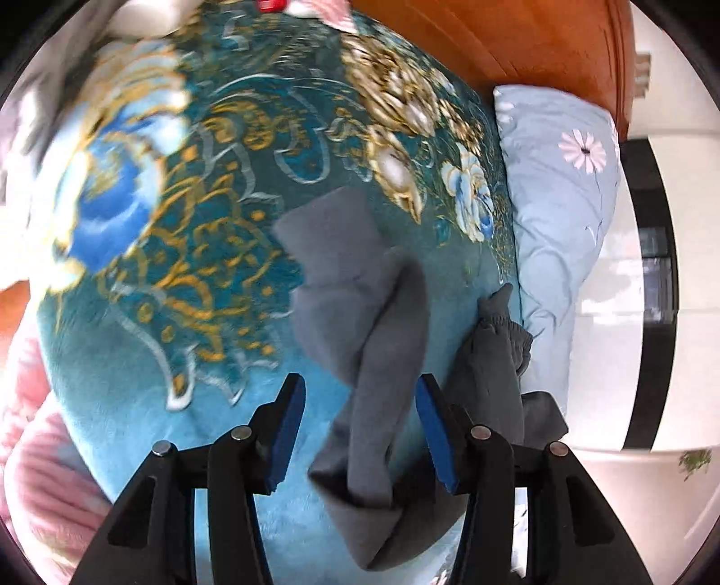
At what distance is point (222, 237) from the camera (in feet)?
0.546

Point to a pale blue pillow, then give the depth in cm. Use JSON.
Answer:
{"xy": [562, 202], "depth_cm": 51.3}

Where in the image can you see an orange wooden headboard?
[518,41]

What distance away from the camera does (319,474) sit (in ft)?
0.660

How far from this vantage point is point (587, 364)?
127.0cm

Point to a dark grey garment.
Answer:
(355, 288)

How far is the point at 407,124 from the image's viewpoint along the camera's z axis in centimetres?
32.0

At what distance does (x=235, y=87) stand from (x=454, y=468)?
0.281 metres

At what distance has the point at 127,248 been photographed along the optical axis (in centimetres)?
12.1

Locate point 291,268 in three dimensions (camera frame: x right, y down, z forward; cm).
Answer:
(-5.0, -2.9, 20.4)

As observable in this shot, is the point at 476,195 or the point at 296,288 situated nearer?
the point at 296,288

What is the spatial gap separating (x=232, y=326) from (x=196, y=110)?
0.549 ft

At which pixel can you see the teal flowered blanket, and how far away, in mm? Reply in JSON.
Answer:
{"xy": [180, 314], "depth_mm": 146}

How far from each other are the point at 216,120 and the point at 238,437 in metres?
0.212

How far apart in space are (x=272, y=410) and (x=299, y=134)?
22.7 centimetres

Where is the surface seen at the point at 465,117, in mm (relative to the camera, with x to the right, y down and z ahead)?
(231, -408, 459)

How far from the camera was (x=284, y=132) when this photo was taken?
19.9 cm

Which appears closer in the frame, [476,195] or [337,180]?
[337,180]

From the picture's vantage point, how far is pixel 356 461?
188 millimetres

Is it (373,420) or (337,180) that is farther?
(337,180)

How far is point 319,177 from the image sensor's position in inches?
8.89
